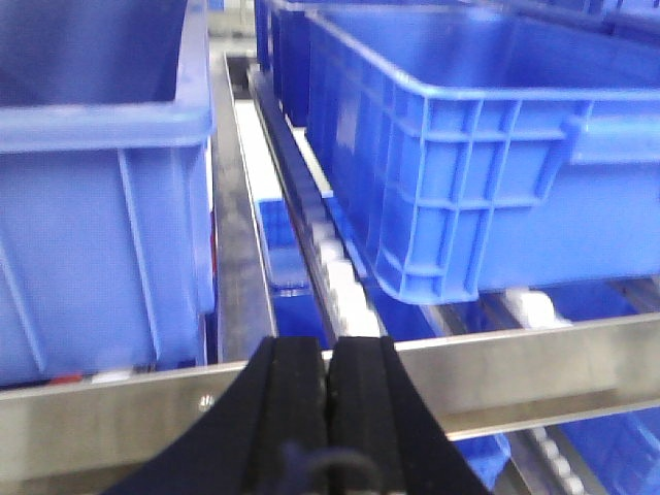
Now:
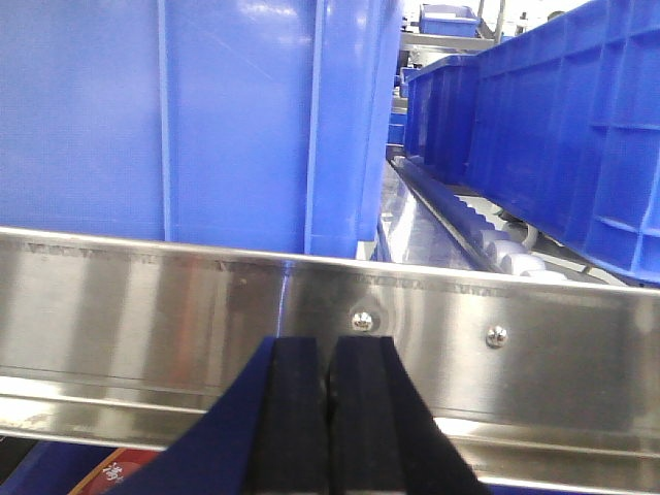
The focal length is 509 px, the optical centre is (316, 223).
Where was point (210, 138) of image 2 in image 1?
[107, 294]
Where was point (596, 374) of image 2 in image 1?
hidden
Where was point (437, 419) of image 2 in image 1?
hidden
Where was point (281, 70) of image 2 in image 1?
[156, 243]
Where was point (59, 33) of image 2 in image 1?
out of view
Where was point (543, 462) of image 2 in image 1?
hidden
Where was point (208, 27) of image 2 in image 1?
[89, 223]
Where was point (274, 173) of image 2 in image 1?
[164, 307]
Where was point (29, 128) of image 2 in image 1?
out of view
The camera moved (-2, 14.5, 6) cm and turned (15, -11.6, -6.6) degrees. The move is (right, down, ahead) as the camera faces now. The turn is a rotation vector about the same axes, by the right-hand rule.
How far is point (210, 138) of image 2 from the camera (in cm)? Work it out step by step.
Same point in image 1: (107, 294)
Lens distortion: small
Without the rotation = (107, 294) rotated by (-15, 11.6, 6.6) degrees = (196, 410)
Disparity in y = 410 - 138 = 272 px
Pixels from centre = 410 - 223 = 187 px
Depth = (focal length * move down - pixels from centre * move ahead) / disparity = (509 * 14.5 - 187 * 6) / 272 = (7380.5 - 1122) / 272 = 6258.5 / 272 = 23.0 cm
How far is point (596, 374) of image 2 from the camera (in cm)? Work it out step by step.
Same point in image 1: hidden, so can't triangulate
Depth by eye ~ 22.1 cm
